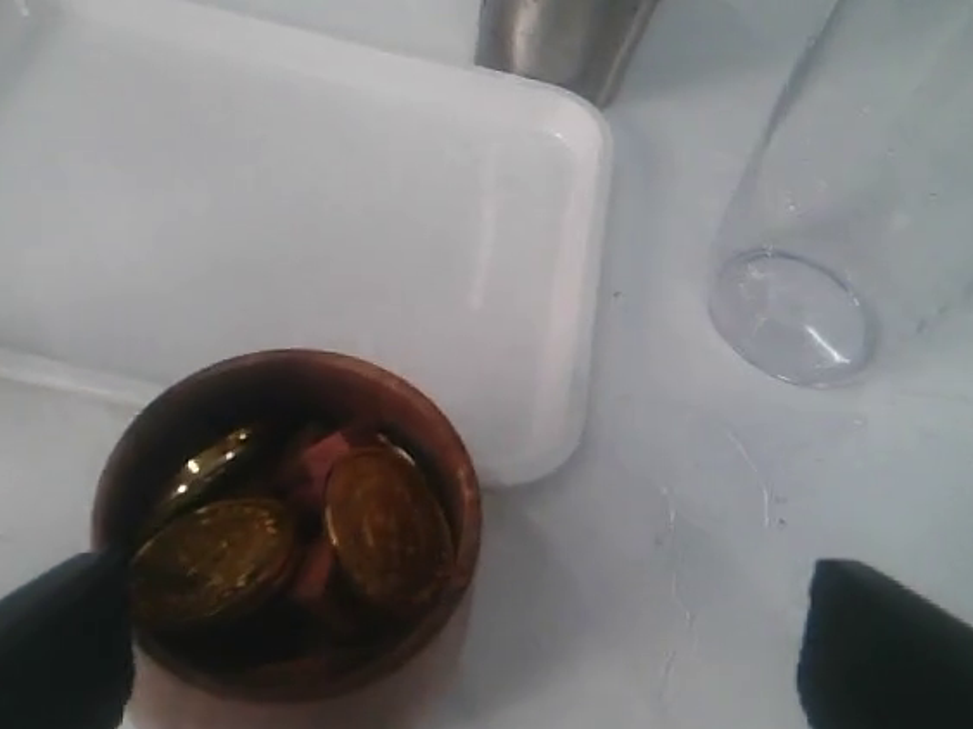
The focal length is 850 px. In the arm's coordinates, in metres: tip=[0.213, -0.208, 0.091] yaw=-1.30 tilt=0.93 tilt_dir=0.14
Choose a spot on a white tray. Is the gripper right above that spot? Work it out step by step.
White tray: pixel (249, 206)
Going straight down, the gripper lands at: (432, 656)
Gap right in the image ≈ -0.052 m
Gap up in the image ≈ 0.164 m
Image right, in the arm's axes = (cos(yaw), sin(yaw)) = (cos(-1.30), sin(-1.30)) = (0.267, -0.964)
Image up, in the arm's axes = (-sin(yaw), cos(yaw)) = (0.964, 0.267)
Move = gap right × image right + gap up × image up = -0.052 × (0.267, -0.964) + 0.164 × (0.964, 0.267) = (0.144, 0.094) m
New position = tip + move = (0.213, -0.208) + (0.144, 0.094) = (0.357, -0.114) m
Length of the move = √(0.144² + 0.094²) = 0.172 m
Lined up (within 0.02 m)? 0.172 ≥ 0.02, so no
